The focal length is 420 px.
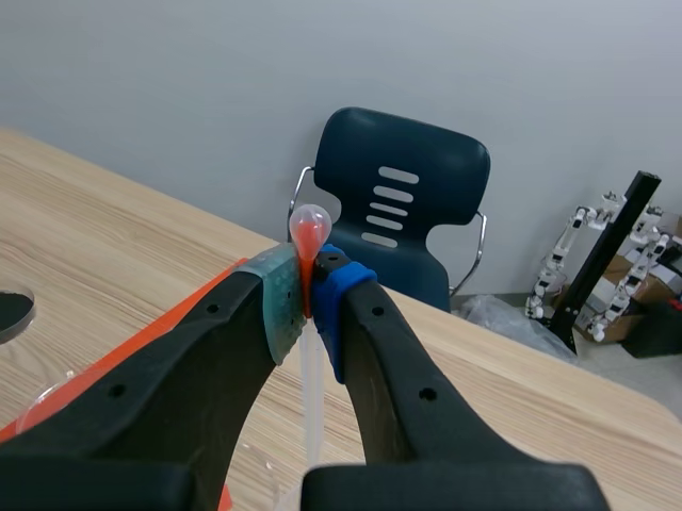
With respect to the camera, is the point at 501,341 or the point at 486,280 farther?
the point at 486,280

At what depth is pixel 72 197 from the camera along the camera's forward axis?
0.581 m

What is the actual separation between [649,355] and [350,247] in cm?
160.0

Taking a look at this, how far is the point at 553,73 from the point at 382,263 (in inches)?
29.24

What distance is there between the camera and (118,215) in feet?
1.869

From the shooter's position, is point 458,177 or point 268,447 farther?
point 458,177

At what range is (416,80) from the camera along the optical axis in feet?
3.710

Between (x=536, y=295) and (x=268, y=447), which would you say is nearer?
(x=268, y=447)

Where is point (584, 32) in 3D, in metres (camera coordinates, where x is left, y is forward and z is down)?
(-0.653, 1.135, -0.611)

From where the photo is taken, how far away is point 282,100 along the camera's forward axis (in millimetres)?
1121

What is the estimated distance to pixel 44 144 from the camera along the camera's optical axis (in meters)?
0.697

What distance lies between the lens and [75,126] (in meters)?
1.108

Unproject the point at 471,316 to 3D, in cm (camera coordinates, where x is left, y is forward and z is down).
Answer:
(-50.6, 170.7, 26.0)

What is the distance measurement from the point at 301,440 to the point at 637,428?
366 millimetres

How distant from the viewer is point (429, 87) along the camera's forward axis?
1152 mm

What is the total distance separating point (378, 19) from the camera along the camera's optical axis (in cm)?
103.2

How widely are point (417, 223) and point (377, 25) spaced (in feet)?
1.764
